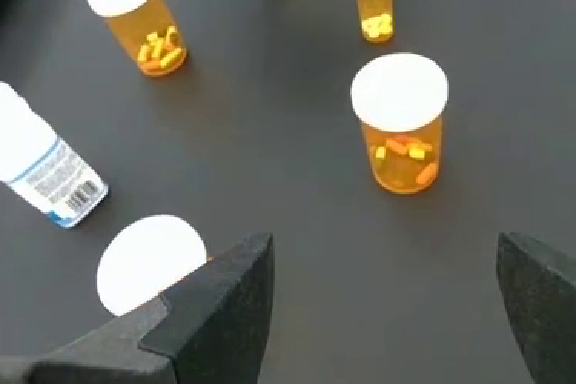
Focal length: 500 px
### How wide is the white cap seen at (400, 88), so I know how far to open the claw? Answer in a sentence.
The width across the white cap seen at (400, 88) works out to 1.8 in.

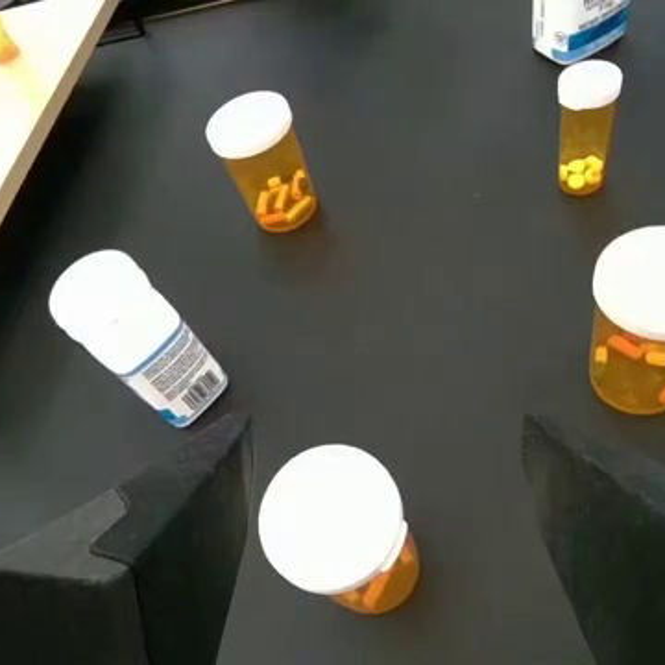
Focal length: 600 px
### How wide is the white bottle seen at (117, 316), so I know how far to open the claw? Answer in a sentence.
The width across the white bottle seen at (117, 316) works out to 1.4 in.

